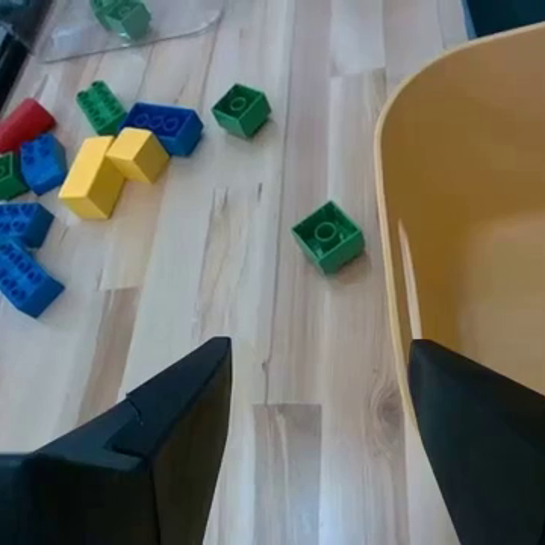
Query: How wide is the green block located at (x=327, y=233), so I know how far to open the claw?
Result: 35 mm
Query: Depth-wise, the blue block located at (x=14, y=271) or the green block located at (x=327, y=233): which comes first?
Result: The green block
